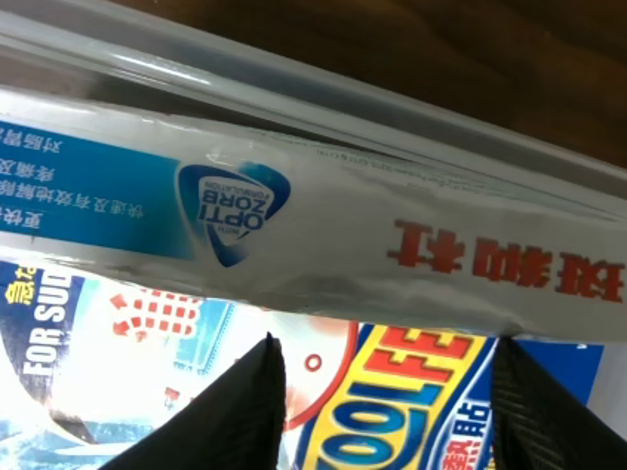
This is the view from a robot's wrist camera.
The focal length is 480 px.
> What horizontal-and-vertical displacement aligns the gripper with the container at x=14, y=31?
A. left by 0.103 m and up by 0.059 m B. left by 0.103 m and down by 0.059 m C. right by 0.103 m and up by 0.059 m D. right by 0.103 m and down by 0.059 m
A.
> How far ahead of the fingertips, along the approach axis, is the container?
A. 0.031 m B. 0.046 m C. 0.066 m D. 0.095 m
C.
